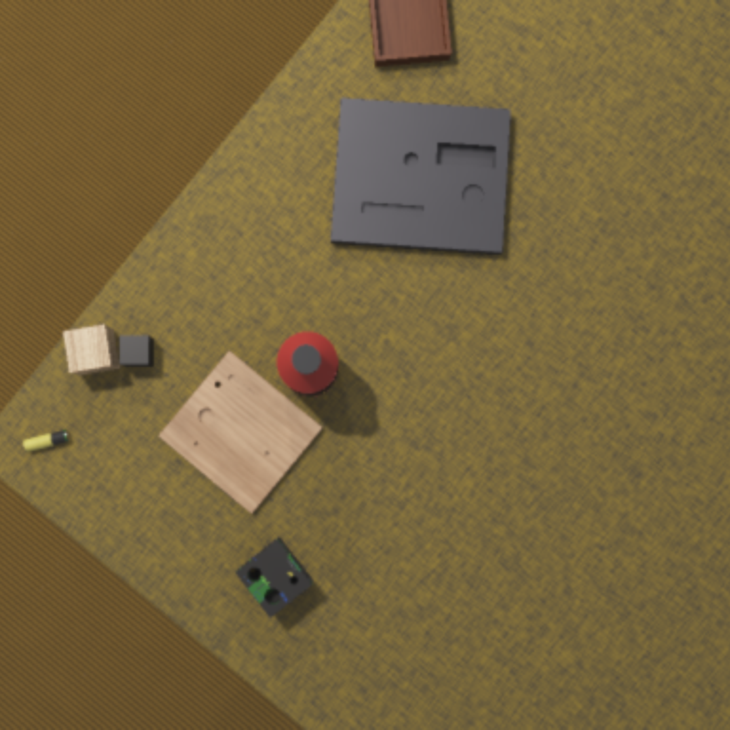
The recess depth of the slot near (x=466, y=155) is 1.3 centimeters.
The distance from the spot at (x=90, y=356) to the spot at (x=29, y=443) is 12.9 centimeters.
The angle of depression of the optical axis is 85°.
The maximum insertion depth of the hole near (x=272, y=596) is 1.7 centimeters.
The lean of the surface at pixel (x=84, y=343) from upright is 90°.
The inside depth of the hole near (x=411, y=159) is 0.8 centimeters.
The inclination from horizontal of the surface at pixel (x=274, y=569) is 0°.
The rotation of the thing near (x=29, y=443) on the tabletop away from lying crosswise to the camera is 15°.
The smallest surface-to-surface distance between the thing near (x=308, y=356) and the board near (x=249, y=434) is 1.1 centimeters.
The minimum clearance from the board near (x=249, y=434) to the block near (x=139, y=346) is 5.8 centimeters.
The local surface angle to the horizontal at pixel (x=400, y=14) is 0°.
